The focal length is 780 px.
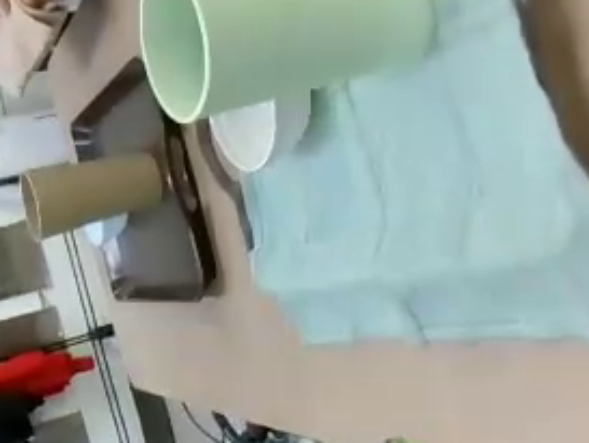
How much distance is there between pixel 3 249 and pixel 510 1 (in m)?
4.389

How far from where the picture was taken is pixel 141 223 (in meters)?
1.041

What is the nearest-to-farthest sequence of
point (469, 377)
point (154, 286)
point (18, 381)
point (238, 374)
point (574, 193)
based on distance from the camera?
point (574, 193) < point (469, 377) < point (238, 374) < point (154, 286) < point (18, 381)

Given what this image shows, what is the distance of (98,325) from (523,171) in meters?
4.391

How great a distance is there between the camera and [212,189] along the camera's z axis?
0.817m

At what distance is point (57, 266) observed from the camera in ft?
14.734

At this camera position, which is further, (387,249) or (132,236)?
(132,236)

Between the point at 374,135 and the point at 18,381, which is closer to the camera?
the point at 374,135

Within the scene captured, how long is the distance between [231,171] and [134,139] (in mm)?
312

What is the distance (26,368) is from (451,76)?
4200 mm

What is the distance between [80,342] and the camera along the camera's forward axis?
14.790 ft

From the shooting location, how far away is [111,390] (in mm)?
4559

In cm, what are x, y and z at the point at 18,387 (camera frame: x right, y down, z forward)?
(-154.8, 94.3, 416.0)

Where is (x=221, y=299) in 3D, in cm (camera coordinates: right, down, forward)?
(-8.1, 8.7, 87.1)

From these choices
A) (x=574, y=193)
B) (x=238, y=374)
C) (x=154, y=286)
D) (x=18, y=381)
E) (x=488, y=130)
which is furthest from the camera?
(x=18, y=381)

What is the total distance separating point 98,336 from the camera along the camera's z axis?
453.8cm

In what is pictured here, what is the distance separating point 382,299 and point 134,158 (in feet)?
1.477

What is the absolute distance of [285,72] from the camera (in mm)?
412

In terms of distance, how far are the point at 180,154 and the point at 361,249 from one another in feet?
1.145

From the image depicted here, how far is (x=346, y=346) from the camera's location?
2.164ft

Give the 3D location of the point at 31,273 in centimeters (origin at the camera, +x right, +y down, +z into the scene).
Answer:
(-154.9, 30.2, 443.1)

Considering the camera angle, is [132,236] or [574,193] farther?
[132,236]

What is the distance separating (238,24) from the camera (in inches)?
14.94
